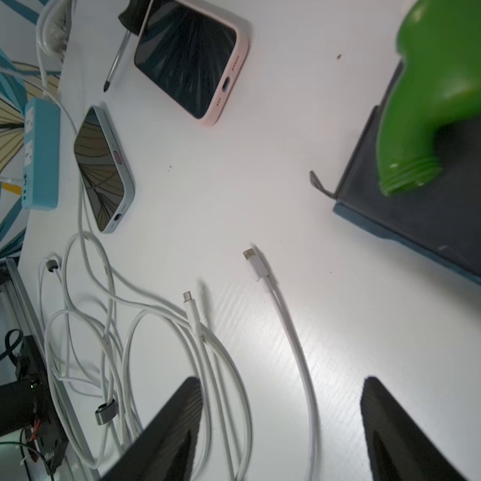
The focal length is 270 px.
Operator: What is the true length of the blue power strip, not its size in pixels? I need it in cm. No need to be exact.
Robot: 16 centimetres
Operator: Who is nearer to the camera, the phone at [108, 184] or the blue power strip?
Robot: the phone
